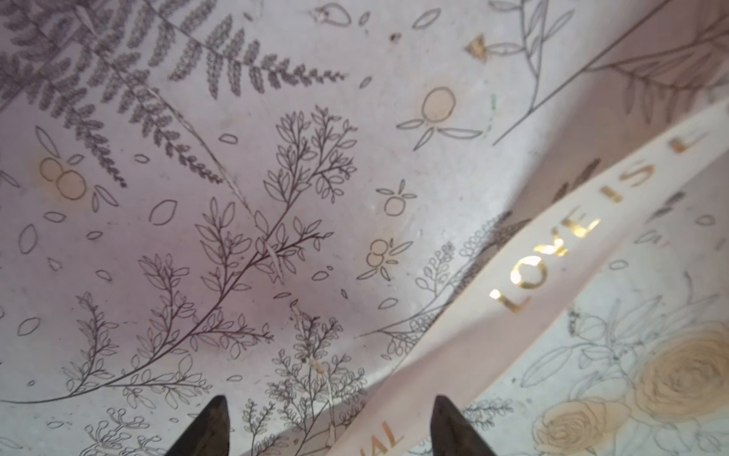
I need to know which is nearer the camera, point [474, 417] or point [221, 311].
Point [221, 311]

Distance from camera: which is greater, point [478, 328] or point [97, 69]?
Point [478, 328]

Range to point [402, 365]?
11.5 cm

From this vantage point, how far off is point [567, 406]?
12.6 cm

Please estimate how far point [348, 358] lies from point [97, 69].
10.9 cm

